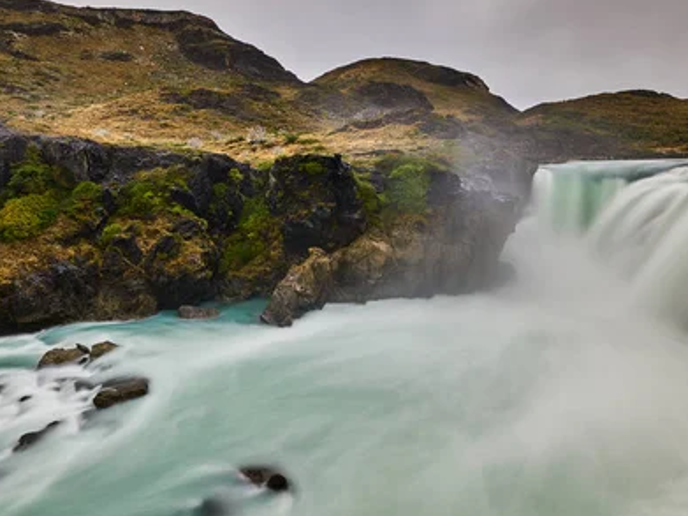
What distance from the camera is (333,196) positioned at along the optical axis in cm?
2001

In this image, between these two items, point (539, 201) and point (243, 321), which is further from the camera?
point (539, 201)

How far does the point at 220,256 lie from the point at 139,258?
12.0 ft

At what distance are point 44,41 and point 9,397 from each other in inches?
2653

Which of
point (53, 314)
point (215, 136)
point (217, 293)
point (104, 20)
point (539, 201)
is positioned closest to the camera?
point (53, 314)

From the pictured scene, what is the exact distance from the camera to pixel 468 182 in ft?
79.2

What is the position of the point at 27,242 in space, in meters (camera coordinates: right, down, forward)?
(-12.19, -0.60, 15.33)

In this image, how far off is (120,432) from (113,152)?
14807mm

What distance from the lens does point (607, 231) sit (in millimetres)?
23903

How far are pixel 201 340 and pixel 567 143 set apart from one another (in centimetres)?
5814

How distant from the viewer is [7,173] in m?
17.1

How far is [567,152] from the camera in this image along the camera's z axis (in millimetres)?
57927

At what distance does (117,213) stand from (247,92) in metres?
46.2

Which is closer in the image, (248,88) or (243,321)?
(243,321)

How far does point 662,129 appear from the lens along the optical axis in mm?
68294

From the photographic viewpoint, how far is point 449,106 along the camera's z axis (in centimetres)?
8188

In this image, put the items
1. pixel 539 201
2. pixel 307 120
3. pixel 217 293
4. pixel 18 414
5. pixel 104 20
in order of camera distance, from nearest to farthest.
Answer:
pixel 18 414, pixel 217 293, pixel 539 201, pixel 307 120, pixel 104 20

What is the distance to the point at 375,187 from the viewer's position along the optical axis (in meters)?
22.0

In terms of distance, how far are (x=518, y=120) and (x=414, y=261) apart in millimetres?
66755

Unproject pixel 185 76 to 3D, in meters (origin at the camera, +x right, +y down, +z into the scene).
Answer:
(-24.07, -27.56, 62.50)

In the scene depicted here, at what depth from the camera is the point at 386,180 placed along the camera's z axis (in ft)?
72.8

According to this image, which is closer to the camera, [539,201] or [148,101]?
[539,201]

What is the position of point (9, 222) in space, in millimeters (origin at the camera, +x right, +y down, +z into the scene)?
(-13058, -1366, 15415)
